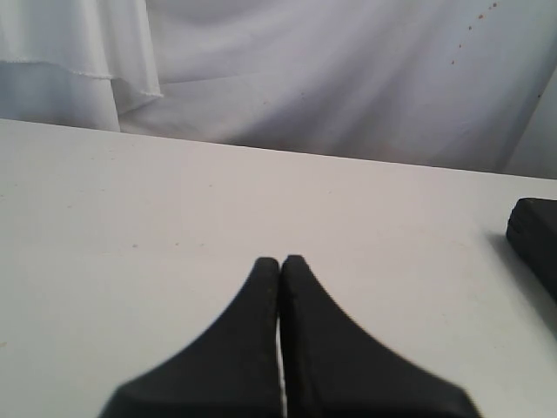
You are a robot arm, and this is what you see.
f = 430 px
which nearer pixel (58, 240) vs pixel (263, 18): pixel (58, 240)
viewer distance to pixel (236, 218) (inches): 20
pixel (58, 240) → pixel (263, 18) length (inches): 19
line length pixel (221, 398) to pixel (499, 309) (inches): 16
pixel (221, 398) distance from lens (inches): 2
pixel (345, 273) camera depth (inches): 17
